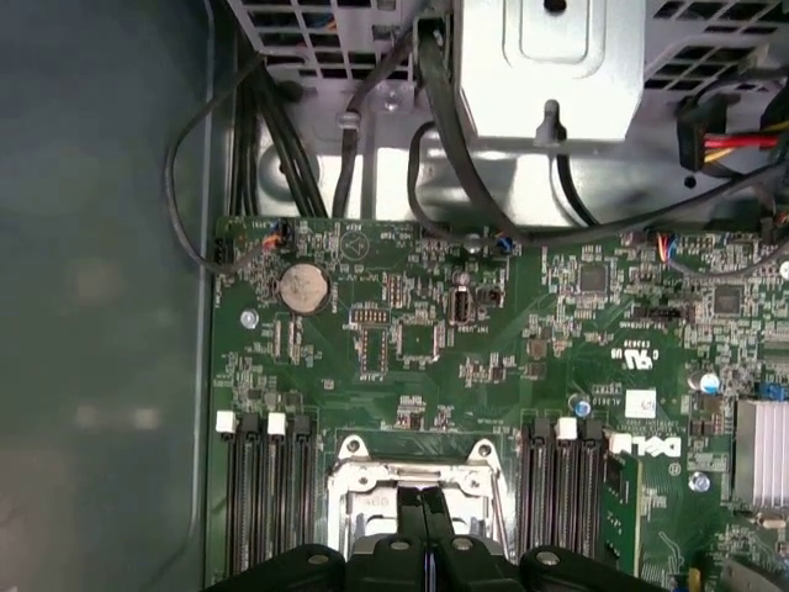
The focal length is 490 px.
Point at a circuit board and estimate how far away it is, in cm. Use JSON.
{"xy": [382, 333], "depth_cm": 20.8}
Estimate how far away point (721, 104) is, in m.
0.166
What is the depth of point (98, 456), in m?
0.136
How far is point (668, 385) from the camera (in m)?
0.207
